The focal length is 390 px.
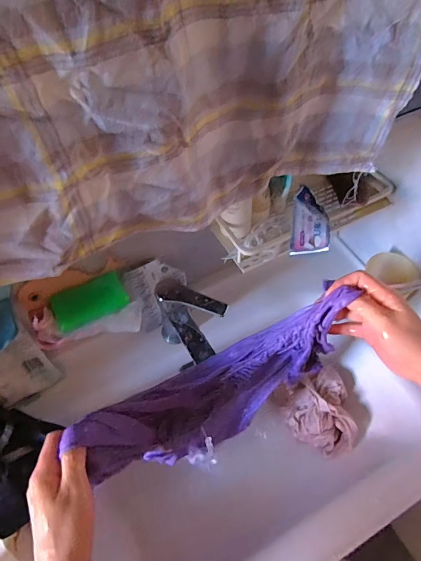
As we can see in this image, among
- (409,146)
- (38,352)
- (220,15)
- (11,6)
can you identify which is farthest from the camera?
(38,352)

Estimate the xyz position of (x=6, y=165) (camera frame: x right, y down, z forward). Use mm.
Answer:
(-124, -70, 247)

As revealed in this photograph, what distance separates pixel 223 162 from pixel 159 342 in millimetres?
444

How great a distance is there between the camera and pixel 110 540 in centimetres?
60.1

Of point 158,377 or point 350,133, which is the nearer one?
point 350,133

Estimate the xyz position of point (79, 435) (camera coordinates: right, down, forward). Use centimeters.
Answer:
(-12.7, 15.2, 37.8)

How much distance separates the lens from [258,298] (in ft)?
2.432

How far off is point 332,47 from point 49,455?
44.1cm

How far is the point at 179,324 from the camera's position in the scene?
606 mm

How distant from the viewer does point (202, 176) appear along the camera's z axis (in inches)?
13.55

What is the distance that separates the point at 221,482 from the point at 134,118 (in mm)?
624

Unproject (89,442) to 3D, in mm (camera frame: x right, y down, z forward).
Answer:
(-119, 161, 382)

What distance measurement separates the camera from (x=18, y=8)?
0.197 meters

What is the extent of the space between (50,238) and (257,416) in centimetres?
57.4

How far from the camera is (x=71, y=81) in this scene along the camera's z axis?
0.231m

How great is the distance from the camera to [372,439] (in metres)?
0.662

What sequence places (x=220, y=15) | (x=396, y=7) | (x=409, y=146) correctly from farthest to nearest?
(x=409, y=146)
(x=396, y=7)
(x=220, y=15)

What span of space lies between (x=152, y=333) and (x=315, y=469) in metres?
0.381

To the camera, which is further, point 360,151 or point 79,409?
point 79,409

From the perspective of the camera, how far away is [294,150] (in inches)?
16.10

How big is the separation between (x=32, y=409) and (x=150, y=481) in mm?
236

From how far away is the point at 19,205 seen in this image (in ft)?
0.881

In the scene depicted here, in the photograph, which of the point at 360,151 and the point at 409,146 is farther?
the point at 409,146
